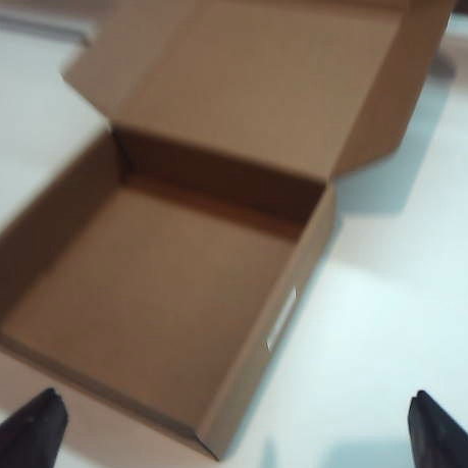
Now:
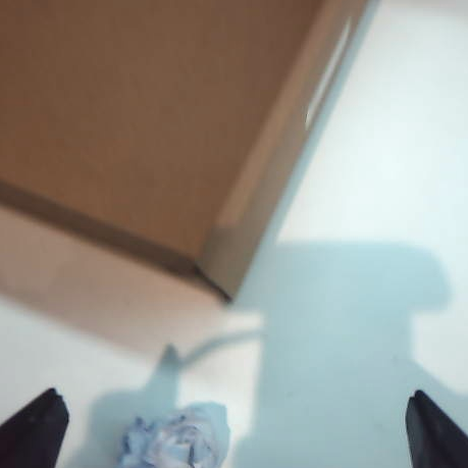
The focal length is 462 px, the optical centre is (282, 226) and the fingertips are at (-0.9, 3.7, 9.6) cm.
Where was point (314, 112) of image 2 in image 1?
[276, 339]
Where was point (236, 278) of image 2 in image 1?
[222, 445]
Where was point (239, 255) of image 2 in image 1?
[223, 429]
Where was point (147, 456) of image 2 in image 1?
out of view
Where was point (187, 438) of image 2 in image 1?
out of view
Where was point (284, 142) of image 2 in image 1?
[251, 362]
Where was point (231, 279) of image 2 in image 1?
[219, 444]
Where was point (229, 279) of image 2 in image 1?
[218, 444]
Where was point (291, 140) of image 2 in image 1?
[257, 359]
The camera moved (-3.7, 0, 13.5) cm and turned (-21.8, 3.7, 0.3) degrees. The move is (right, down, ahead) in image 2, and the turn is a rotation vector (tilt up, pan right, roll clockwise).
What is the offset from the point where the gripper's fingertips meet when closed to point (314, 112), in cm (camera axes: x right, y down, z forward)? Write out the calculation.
Match in image 1: (276, 339)
Lens distortion: small
With the camera's turn undone = (276, 339) rotated by (21.8, -3.7, -0.3) degrees = (246, 161)
Parallax in x = 246 - 314 = -68 px
Pixels from centre = 246 - 282 = -36 px
Depth = (focal length × move right - pixels from centre × move ahead) / parallax = (462 × (-3.7) - (-36) × 13.5) / (-68) = (-1709.4 - (-486)) / (-68) = -1223.4 / (-68) = 18.0 cm
Right of the camera = (x - centre x) × depth / focal length = (314 - 282) × 18.0 / 462 = 1.2 cm
Down from the camera = (y - centre y) × depth / focal length = (112 - 226) × 18.0 / 462 = -4.4 cm
From the fingertips = (right, down, depth) - fingertips = (1.2, -4.4, 18.0) - (-0.9, 3.7, 9.6) = (2.1, -8.1, 8.4) cm
Between the fingers? no
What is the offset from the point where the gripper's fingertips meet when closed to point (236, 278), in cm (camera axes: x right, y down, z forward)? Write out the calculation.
Match in image 1: (222, 445)
Lens distortion: small
With the camera's turn undone = (222, 445) rotated by (21.8, -3.7, -0.3) degrees = (199, 256)
Parallax in x = 199 - 236 = -37 px
Pixels from centre = 199 - 282 = -83 px
Depth = (focal length × move right - pixels from centre × move ahead) / parallax = (462 × (-3.7) - (-83) × 13.5) / (-37) = (-1709.4 - (-1120.5)) / (-37) = -588.9 / (-37) = 15.9 cm
Right of the camera = (x - centre x) × depth / focal length = (236 - 282) × 15.9 / 462 = -1.6 cm
Down from the camera = (y - centre y) × depth / focal length = (278 - 226) × 15.9 / 462 = 1.8 cm
From the fingertips = (right, down, depth) - fingertips = (-1.6, 1.8, 15.9) - (-0.9, 3.7, 9.6) = (-0.7, -1.9, 6.3) cm
Between the fingers? no
